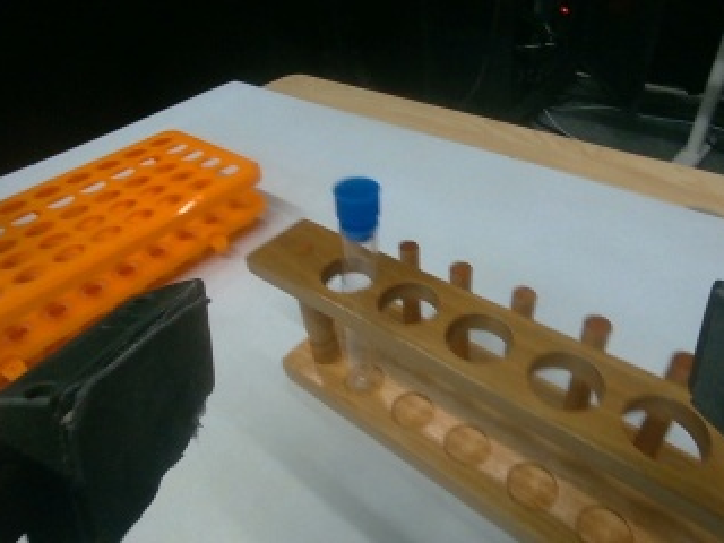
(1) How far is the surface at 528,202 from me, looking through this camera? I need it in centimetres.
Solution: The z-distance from the camera to the surface at 528,202 is 36.4cm.
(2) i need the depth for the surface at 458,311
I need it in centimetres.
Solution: Measured from the camera, the surface at 458,311 is 17.4cm away.
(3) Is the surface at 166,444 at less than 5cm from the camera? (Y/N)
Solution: N
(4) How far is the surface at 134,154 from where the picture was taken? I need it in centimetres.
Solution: The depth of the surface at 134,154 is 40.2cm.
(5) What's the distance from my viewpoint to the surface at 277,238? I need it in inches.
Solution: The surface at 277,238 sits 8.7in from the camera.
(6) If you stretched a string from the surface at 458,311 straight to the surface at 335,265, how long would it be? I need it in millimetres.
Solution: The segment joining the surface at 458,311 and the surface at 335,265 has a length of 58mm.
